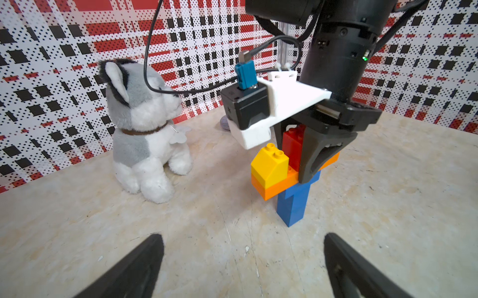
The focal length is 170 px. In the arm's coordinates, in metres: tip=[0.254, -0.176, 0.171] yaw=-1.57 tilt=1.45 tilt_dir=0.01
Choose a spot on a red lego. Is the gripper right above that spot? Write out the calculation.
Red lego: pixel (292, 147)
Where the gripper would land: below the picture
Gap right in the picture ~ 0.060 m
Gap up in the picture ~ 0.122 m
Picture right, in the arm's axes = (cos(yaw), sin(yaw)) = (cos(-1.57), sin(-1.57)) = (0.001, -1.000)
Picture up, in the arm's axes = (-sin(yaw), cos(yaw)) = (1.000, 0.001)
Move = gap right * picture right + gap up * picture up = 0.060 * (0.001, -1.000) + 0.122 * (1.000, 0.001) = (0.122, -0.060) m
New position = tip + move = (0.254, -0.176) + (0.122, -0.060) = (0.376, -0.236) m
Distance to move = sqrt(0.122**2 + (-0.060)**2) = 0.136 m
Lined up (within 0.02 m)? 0.136 >= 0.02, so no
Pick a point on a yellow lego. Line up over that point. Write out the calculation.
Yellow lego: pixel (269, 162)
Where the gripper would land: below the picture
Gap right in the picture ~ 0.029 m
Gap up in the picture ~ 0.096 m
Picture right, in the arm's axes = (cos(yaw), sin(yaw)) = (cos(-1.57), sin(-1.57)) = (0.001, -1.000)
Picture up, in the arm's axes = (-sin(yaw), cos(yaw)) = (1.000, 0.001)
Move = gap right * picture right + gap up * picture up = 0.029 * (0.001, -1.000) + 0.096 * (1.000, 0.001) = (0.096, -0.029) m
New position = tip + move = (0.254, -0.176) + (0.096, -0.029) = (0.350, -0.205) m
Distance to move = sqrt(0.096**2 + (-0.029)**2) = 0.100 m
Lined up before the move (within 0.02 m)? 0.100 >= 0.02, so no
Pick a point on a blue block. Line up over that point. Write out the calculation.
Blue block: pixel (295, 204)
Where the gripper would land: below the picture
Gap right in the picture ~ 0.070 m
Gap up in the picture ~ 0.110 m
Picture right, in the arm's axes = (cos(yaw), sin(yaw)) = (cos(-1.57), sin(-1.57)) = (0.001, -1.000)
Picture up, in the arm's axes = (-sin(yaw), cos(yaw)) = (1.000, 0.001)
Move = gap right * picture right + gap up * picture up = 0.070 * (0.001, -1.000) + 0.110 * (1.000, 0.001) = (0.110, -0.070) m
New position = tip + move = (0.254, -0.176) + (0.110, -0.070) = (0.364, -0.246) m
Distance to move = sqrt(0.110**2 + (-0.070)**2) = 0.130 m
Lined up before the move (within 0.02 m)? 0.130 >= 0.02, so no
